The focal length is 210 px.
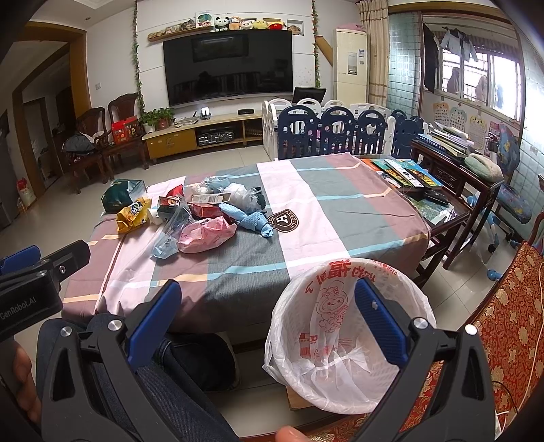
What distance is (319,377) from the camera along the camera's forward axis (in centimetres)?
35.1

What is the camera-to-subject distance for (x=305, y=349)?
0.405 m

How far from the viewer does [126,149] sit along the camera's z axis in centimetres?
194.8

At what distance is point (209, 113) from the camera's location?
7.416ft

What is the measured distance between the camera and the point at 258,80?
90.63 inches

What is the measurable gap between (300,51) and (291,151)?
1.776m

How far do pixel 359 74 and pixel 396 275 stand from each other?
2.842m

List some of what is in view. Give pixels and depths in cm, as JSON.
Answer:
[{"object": "lined bin", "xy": [350, 333], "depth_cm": 39.7}]

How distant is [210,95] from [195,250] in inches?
101.50

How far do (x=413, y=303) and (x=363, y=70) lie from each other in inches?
115.02

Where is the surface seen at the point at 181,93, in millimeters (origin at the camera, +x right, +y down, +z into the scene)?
(-1121, -1632, 2146)

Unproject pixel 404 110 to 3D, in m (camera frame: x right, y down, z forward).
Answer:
(1.870, -1.516, 2.135)

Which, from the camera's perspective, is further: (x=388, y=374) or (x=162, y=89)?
(x=162, y=89)

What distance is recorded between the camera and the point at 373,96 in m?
2.305

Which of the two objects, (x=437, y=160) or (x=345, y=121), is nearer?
(x=437, y=160)

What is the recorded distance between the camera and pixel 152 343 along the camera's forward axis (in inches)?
2.92

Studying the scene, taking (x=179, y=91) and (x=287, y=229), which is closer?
(x=287, y=229)

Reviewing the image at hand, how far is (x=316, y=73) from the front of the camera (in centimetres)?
240.8
